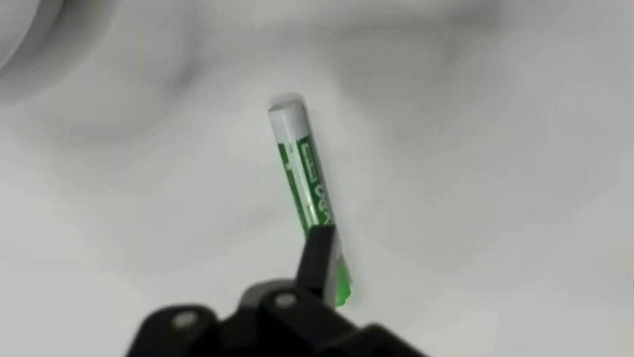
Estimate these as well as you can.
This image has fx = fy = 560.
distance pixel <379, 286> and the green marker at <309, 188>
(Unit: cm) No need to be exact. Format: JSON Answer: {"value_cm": 8}
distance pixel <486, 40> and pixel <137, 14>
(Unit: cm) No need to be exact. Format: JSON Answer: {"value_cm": 19}
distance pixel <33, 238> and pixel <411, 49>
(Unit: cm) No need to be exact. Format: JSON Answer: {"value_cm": 25}
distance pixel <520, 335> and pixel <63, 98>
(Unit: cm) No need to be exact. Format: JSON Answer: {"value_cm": 31}
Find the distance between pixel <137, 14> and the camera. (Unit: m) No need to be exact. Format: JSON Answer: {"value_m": 0.31}
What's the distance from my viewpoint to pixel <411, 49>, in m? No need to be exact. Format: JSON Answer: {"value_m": 0.30}
